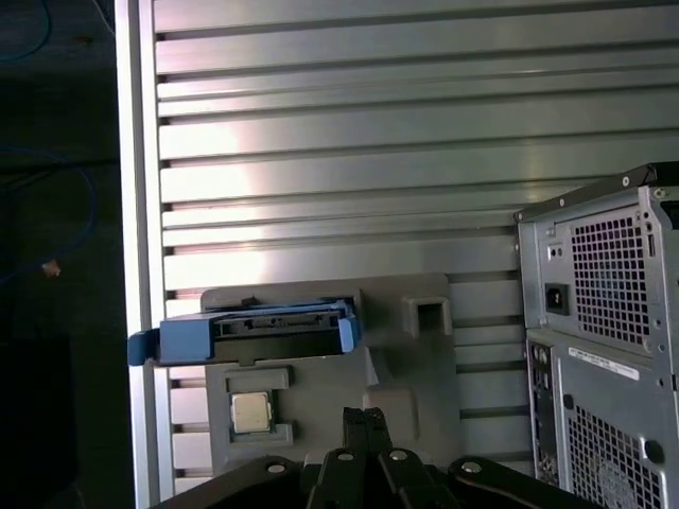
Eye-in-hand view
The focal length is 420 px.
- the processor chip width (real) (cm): 3.2
